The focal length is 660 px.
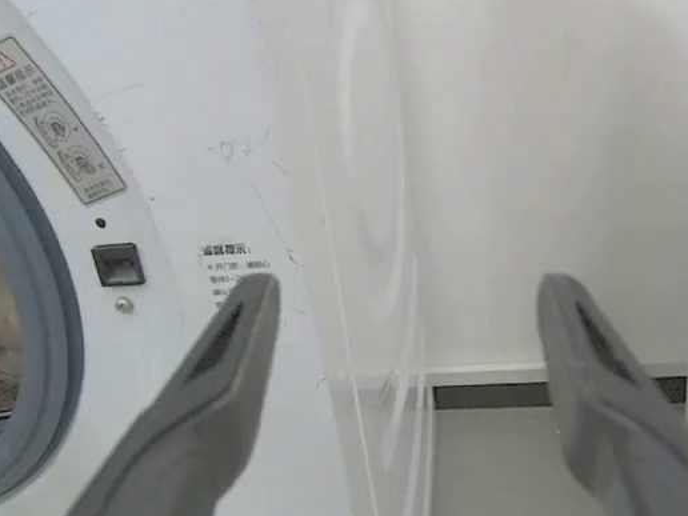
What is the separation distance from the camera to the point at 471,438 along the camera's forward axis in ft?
2.883

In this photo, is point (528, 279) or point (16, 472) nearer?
point (16, 472)

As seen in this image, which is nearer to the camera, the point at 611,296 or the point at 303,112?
the point at 303,112

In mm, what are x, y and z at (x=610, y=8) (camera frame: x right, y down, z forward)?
(286, -269, 681)

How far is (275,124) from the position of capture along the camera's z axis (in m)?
0.270

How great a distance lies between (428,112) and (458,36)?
0.299 ft

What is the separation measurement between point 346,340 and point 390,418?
0.164 m

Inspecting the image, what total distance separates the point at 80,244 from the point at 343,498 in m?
0.186

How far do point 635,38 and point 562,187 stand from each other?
183 millimetres

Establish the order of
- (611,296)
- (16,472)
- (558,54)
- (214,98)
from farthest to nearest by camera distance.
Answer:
(611,296) > (558,54) > (16,472) > (214,98)

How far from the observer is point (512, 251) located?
0.813 m

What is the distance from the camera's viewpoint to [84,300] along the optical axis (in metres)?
0.346

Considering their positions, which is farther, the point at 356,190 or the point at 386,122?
the point at 386,122

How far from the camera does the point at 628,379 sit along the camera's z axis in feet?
0.291

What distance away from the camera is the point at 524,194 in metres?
0.781

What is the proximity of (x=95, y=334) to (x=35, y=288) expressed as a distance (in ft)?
0.121

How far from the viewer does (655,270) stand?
2.574 feet

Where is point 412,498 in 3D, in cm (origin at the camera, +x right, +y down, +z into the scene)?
(6.4, 22.2, 60.2)

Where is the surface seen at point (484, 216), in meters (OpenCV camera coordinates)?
(0.175, -0.052, 0.802)

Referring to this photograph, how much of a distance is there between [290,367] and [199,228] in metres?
0.078

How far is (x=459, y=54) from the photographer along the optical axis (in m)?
0.731

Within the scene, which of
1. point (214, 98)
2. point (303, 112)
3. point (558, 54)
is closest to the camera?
point (214, 98)

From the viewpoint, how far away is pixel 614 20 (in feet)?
2.246
